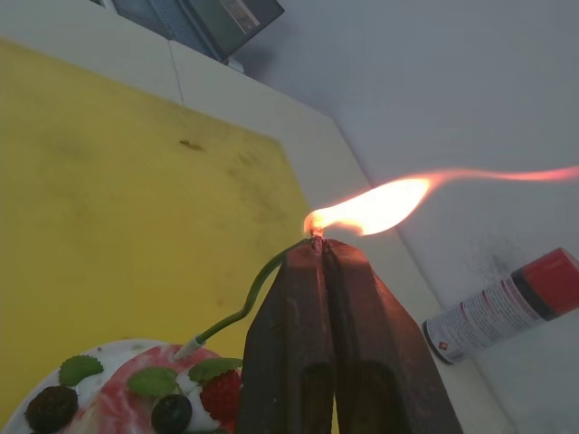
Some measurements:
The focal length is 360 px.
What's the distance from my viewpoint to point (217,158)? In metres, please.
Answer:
Around 0.410 m.
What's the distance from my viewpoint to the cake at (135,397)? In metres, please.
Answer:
Around 0.138 m.
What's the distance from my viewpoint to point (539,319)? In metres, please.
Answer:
Around 0.393 m.
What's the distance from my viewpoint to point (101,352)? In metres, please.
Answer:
Around 0.190 m.
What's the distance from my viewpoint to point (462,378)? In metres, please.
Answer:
Around 0.469 m.
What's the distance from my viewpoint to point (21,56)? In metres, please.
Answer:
Around 0.320 m.
